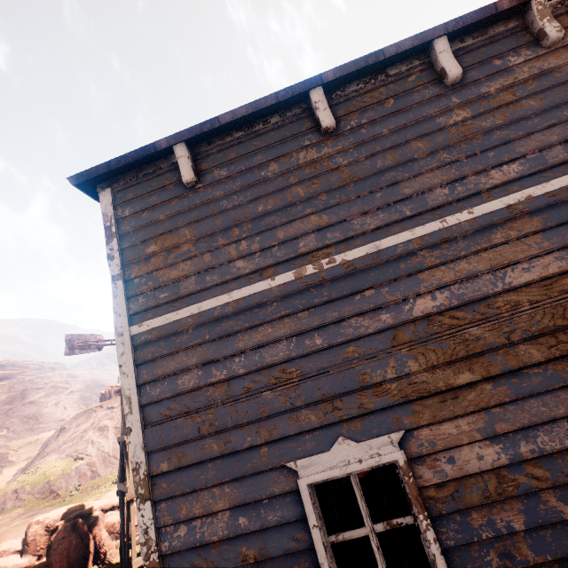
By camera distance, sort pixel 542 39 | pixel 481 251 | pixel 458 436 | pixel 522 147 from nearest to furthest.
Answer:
pixel 458 436 → pixel 481 251 → pixel 522 147 → pixel 542 39

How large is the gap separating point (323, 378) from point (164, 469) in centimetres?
176

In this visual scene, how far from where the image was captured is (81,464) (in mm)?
28422

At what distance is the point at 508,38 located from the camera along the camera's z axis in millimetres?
3266

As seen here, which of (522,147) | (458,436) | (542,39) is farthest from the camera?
(542,39)

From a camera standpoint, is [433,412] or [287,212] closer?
[433,412]

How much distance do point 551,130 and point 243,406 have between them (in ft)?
13.7

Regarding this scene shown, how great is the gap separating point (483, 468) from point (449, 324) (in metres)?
1.17

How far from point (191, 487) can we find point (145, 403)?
921 millimetres

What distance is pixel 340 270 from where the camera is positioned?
2.92 metres

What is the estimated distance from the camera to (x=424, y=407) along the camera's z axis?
248 centimetres

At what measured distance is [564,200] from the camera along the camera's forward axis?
8.89 ft

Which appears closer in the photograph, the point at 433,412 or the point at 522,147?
the point at 433,412

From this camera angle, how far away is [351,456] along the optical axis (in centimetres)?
246

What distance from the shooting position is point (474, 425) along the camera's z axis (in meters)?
2.38

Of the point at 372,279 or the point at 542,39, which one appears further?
the point at 542,39

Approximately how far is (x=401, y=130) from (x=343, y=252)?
5.27ft

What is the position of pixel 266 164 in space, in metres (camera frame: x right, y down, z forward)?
(-0.21, -1.44, 3.43)

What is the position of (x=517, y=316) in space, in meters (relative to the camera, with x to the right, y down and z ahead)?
(2.08, 0.29, 2.52)

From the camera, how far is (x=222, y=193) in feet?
11.2

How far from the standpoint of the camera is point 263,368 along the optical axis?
281 centimetres

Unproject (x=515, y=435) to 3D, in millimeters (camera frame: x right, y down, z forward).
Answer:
(1892, 1238, 2324)

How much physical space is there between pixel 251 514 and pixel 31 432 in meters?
72.7
